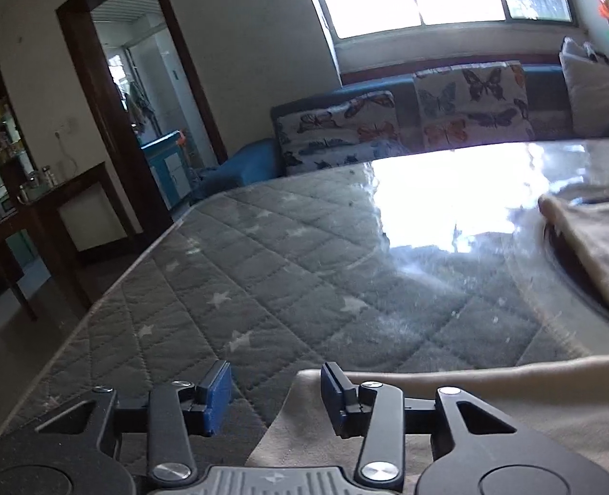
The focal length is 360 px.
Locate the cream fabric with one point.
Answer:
(490,397)

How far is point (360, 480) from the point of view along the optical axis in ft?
0.19

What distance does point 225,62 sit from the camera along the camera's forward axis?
1859 mm

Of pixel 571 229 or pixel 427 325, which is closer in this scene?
pixel 427 325

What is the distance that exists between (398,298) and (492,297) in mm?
70

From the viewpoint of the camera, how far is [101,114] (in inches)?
82.67

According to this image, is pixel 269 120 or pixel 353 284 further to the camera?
pixel 269 120

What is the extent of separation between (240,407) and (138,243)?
2653mm

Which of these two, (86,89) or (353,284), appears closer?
(353,284)

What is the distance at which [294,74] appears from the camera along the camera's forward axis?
72.96 inches

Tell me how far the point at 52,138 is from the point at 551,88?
3.34 metres

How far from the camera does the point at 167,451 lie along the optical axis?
61 mm

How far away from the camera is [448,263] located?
0.27 meters

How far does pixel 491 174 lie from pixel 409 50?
2.21 meters

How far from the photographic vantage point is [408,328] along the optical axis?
0.732ft

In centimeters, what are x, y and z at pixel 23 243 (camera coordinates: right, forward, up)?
(-322.0, 319.9, 13.2)

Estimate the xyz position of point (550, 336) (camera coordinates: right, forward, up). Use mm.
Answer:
(154, 178, -50)

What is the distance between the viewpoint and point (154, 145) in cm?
294.2
